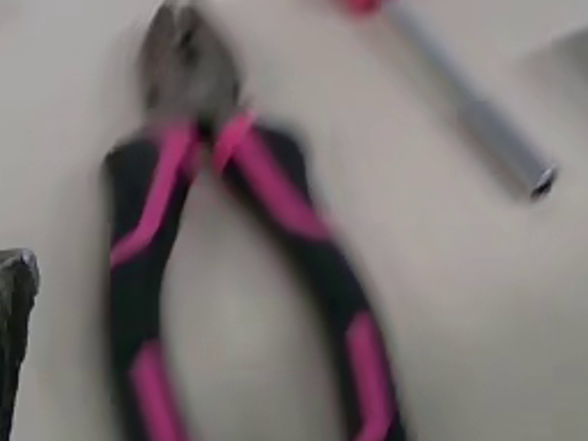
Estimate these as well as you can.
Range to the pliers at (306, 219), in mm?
199 millimeters, roughly.
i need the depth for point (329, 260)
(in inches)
The depth is 8 inches.
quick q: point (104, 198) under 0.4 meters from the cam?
yes
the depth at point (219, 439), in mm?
The camera is 182 millimeters from point (219, 439).
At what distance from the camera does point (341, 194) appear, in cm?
Roughly 23 centimeters from the viewpoint.
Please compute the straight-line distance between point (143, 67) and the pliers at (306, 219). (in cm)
About 7 centimeters apart.
